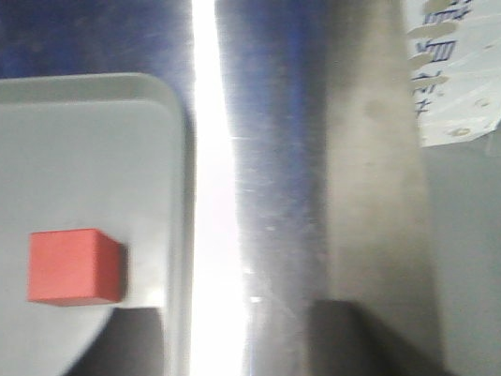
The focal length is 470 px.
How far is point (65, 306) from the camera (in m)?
0.259
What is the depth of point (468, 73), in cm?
85.4
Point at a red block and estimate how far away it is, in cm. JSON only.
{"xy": [74, 269], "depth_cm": 23.4}
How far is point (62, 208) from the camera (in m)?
0.284
